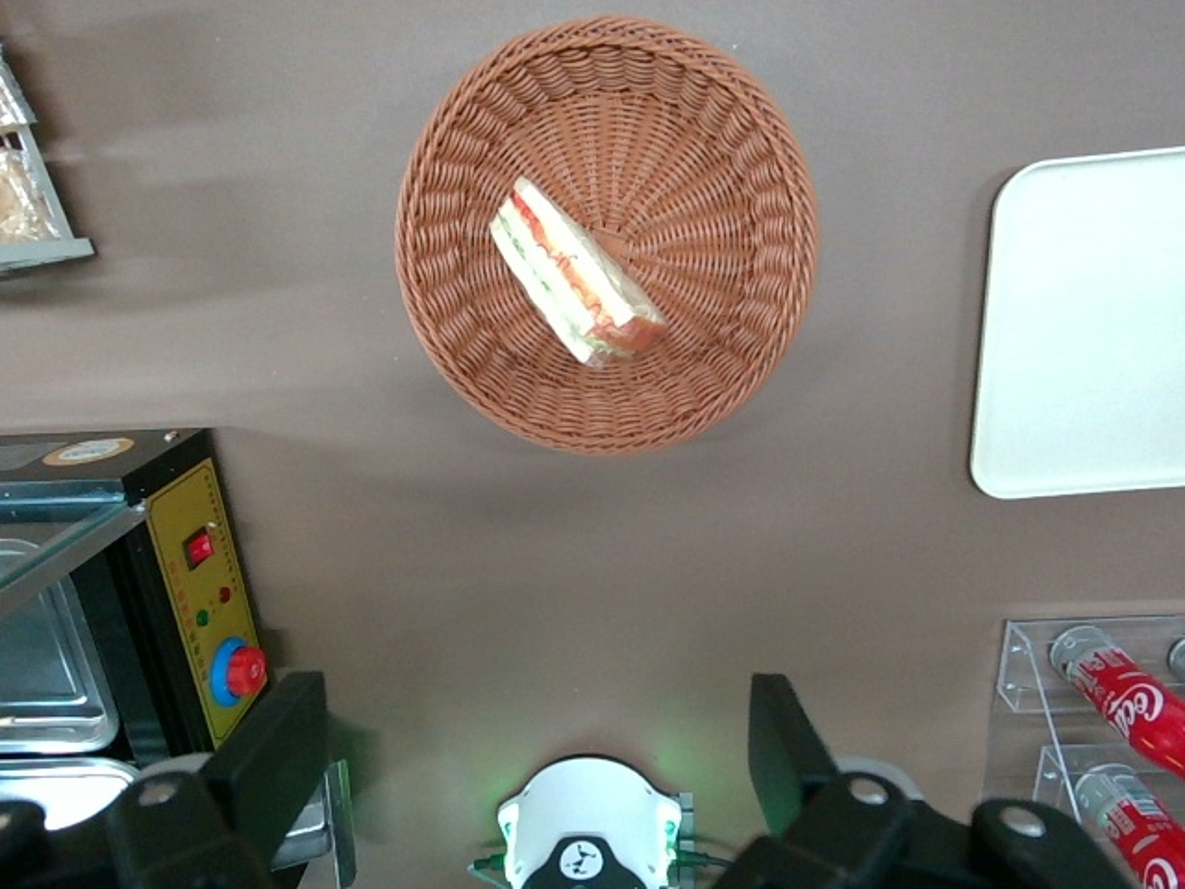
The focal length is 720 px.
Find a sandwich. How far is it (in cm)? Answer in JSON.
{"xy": [571, 271], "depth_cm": 46.3}
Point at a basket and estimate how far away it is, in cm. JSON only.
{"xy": [732, 362], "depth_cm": 54.3}
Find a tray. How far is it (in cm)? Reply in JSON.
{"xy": [1084, 334], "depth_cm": 55.9}
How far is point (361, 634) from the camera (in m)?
0.69
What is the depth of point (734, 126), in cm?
48.6
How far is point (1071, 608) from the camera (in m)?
0.65
